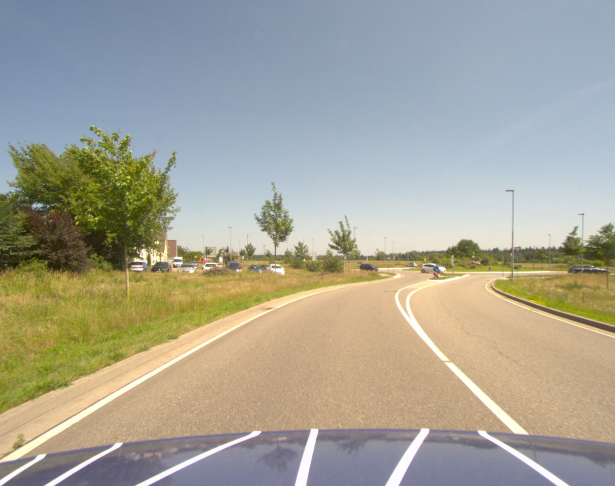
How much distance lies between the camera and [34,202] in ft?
103

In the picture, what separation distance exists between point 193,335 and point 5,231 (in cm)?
1837

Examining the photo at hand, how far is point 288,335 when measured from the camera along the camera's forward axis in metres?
7.61

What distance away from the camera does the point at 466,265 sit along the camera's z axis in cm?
5878

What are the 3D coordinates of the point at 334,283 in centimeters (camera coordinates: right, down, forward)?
(236, 346, 2768)

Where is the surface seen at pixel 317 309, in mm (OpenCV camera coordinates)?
(414, 2451, 11797)

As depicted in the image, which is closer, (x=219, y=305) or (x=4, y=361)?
(x=4, y=361)

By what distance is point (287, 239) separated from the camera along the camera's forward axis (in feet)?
83.6

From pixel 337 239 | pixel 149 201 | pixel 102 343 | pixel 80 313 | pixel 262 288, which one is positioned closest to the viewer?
pixel 102 343

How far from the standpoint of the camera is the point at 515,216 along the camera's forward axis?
2780 centimetres

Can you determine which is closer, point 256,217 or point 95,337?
point 95,337

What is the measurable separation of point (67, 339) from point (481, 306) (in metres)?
14.1

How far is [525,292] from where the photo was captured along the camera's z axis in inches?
759

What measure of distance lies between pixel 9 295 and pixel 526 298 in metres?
22.8

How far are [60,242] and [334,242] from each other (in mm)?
26383

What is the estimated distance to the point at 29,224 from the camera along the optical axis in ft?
72.2

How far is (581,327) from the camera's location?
915 centimetres

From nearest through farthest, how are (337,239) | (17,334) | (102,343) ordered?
(17,334)
(102,343)
(337,239)

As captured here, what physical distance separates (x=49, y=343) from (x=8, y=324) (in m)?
1.20

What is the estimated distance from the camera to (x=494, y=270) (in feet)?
173

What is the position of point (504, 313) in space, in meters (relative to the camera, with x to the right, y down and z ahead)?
(7.35, 2.60, 11.78)

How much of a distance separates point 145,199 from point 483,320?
11532 mm

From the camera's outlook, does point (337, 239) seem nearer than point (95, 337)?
No
